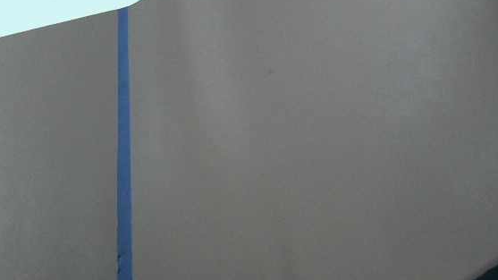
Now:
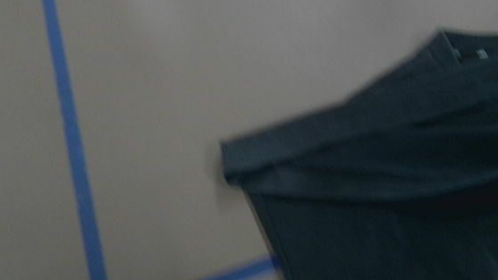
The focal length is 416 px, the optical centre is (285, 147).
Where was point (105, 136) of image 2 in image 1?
out of view
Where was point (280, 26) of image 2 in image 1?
[375, 197]
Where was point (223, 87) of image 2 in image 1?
[301, 276]
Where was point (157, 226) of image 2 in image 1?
out of view
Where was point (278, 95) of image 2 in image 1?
out of view
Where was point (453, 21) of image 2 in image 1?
out of view
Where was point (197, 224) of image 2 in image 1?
out of view
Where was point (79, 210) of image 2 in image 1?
out of view
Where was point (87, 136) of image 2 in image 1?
out of view
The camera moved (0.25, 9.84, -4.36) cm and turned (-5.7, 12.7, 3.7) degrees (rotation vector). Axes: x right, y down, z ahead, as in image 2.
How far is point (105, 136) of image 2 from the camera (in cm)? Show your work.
Same point in image 1: out of view, so can't triangulate
Estimated depth: about 28.1 cm
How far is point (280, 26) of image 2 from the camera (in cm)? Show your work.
Same point in image 1: (375, 197)
Lens distortion: small
Corrected for the turn = (375, 197) rotated by (5.7, -12.7, -3.7) degrees = (283, 152)
Shift in y = 152 - 26 = 126 px
Pixels from centre = 152 - 147 = 5 px
Depth = (focal length * move down - pixels from centre * move ahead) / shift = (416 * 9.84 - 5 * (-4.36)) / 126 = (4093.44 - (-21.8)) / 126 = 4115.24 / 126 = 32.7 cm
